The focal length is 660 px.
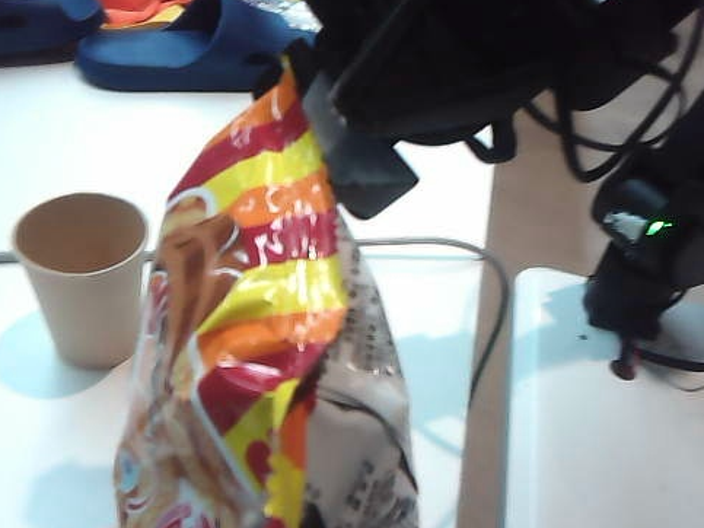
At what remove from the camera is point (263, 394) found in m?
0.107

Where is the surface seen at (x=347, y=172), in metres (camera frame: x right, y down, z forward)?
(-0.001, -0.027, 0.197)

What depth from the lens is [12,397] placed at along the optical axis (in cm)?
40.1

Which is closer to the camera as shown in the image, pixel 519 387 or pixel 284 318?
pixel 284 318

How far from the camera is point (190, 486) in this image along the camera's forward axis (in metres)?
0.116

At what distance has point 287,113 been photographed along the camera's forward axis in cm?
15.1

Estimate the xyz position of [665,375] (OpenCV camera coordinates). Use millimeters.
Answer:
(237, 84, 502)

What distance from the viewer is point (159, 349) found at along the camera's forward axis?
0.447 feet

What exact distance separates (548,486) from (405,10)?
337 millimetres

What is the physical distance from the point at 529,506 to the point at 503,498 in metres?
0.017

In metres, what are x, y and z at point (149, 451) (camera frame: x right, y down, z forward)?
(-0.039, 0.036, 0.129)

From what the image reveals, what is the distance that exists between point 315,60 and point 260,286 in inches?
4.36

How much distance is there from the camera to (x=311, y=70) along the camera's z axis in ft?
0.683

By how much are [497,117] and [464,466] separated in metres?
0.297

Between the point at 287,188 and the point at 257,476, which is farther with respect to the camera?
the point at 287,188

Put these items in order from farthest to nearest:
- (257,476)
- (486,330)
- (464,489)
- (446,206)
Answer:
1. (446,206)
2. (486,330)
3. (464,489)
4. (257,476)

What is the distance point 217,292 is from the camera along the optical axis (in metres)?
0.129

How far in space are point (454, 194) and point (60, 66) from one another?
0.436 meters

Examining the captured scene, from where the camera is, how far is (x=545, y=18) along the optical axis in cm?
19.5

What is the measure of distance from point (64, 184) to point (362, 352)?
1.664ft

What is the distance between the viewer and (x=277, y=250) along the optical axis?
0.130 m

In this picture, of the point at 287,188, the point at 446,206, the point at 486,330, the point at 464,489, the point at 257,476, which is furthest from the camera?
the point at 446,206

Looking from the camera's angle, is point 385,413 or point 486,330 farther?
point 486,330
